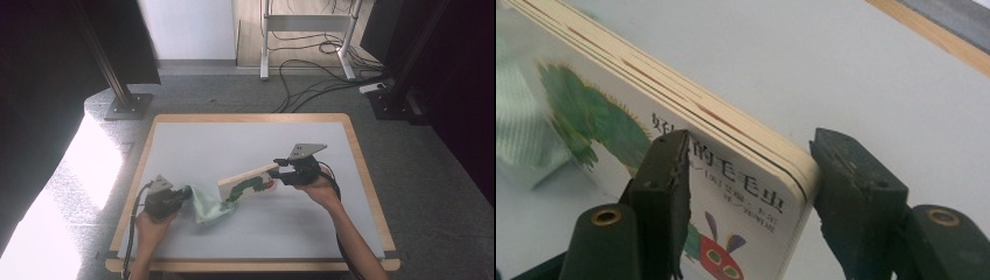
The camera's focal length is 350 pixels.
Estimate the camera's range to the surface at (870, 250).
~7.4 cm
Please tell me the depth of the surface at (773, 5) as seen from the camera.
~39.7 cm
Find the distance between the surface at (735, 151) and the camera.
~9.0 cm
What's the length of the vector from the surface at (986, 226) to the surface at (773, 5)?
~29.3 cm
